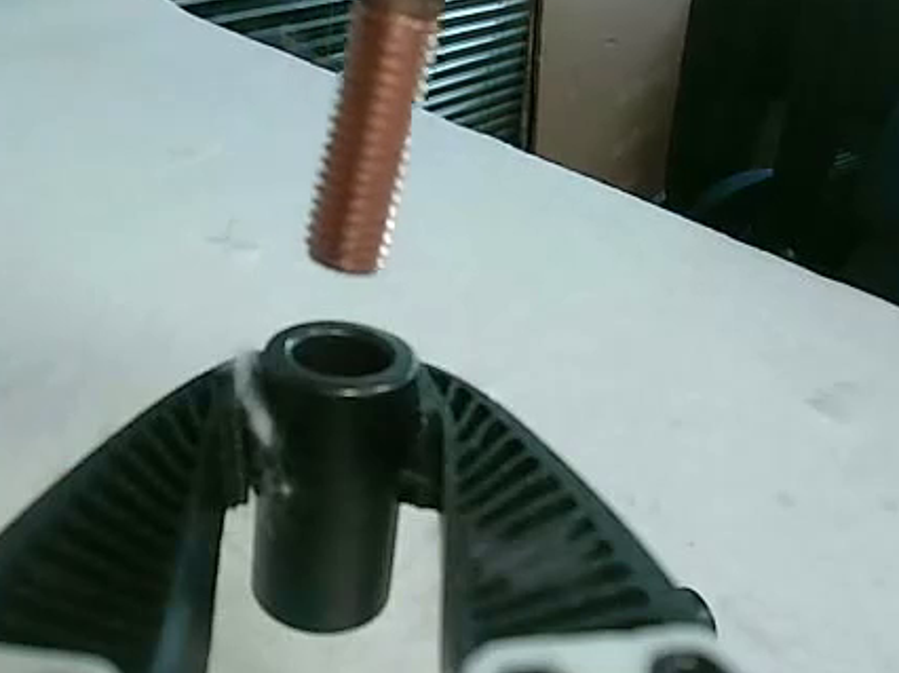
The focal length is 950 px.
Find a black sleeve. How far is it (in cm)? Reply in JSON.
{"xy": [334, 475], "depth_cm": 11.9}
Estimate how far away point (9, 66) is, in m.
0.550
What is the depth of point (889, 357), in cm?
39.0
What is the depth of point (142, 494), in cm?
10.2
